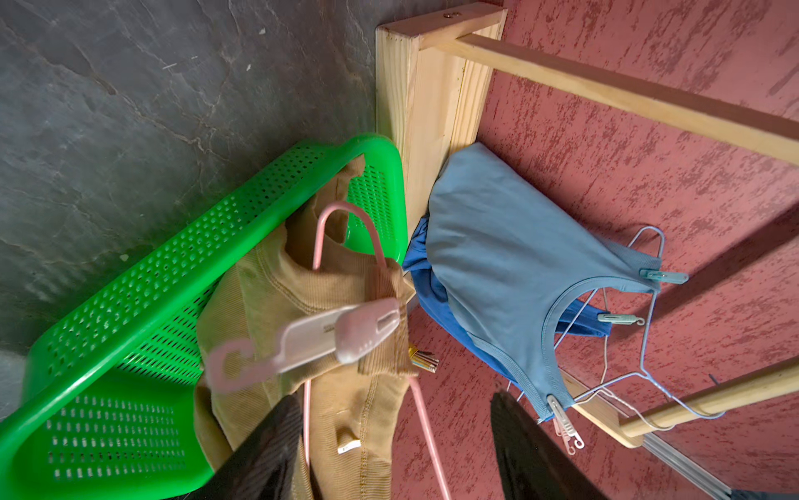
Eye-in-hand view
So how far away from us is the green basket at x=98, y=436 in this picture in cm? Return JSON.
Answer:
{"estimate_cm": 23.6}
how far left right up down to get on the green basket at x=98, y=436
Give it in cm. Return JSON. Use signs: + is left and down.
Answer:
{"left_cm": 25.1, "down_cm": 15.1}
